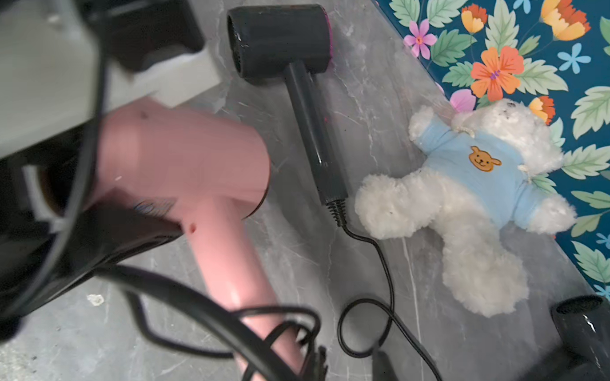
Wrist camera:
In the depth comparison of pixel (x=401, y=157) and the grey hair dryer located at (x=281, y=41), the closer one is the grey hair dryer located at (x=281, y=41).
Of pixel (x=359, y=79) and pixel (x=328, y=316), the camera is farther from pixel (x=359, y=79).
In this image, the depth of pixel (x=295, y=13) is roughly 36.3 centimetres.
From the viewpoint of this photo, the teddy bear located at (x=479, y=180) is 33.1 centimetres away.
The camera sees pixel (x=412, y=228) at a depth of 31.6 centimetres.
